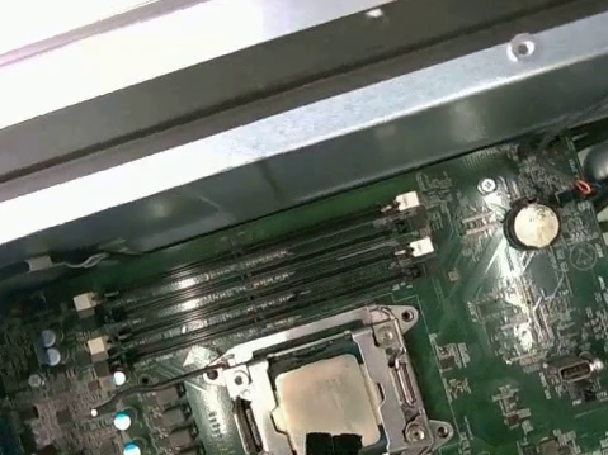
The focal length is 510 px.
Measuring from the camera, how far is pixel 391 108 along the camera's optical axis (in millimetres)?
86

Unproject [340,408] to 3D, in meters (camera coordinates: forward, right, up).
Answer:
(0.220, 0.016, -0.081)

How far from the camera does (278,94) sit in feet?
0.281

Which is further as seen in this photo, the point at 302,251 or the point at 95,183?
the point at 302,251

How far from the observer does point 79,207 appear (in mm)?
86

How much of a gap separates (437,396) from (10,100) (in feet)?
0.863

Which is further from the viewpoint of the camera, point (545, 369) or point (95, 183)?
point (545, 369)

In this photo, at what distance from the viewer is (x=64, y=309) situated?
234 millimetres

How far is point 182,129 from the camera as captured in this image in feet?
0.281

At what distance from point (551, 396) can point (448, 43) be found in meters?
0.198

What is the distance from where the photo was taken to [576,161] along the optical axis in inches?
9.15

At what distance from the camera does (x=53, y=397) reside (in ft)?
0.760

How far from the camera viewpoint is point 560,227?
0.228m

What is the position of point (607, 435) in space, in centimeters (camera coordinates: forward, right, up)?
(22.4, 14.0, -9.6)

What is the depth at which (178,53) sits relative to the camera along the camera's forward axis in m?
0.268

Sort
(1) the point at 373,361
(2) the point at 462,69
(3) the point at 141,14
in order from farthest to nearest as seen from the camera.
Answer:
(3) the point at 141,14
(1) the point at 373,361
(2) the point at 462,69

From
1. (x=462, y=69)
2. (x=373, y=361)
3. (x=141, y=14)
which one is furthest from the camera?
(x=141, y=14)

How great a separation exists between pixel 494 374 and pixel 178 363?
14.6 cm

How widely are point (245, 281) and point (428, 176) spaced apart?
97 mm

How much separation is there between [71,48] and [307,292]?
0.587ft

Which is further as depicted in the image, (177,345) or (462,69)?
(177,345)

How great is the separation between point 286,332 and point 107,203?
155 millimetres

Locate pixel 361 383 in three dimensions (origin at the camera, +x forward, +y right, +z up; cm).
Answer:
(22.0, 2.5, -7.0)
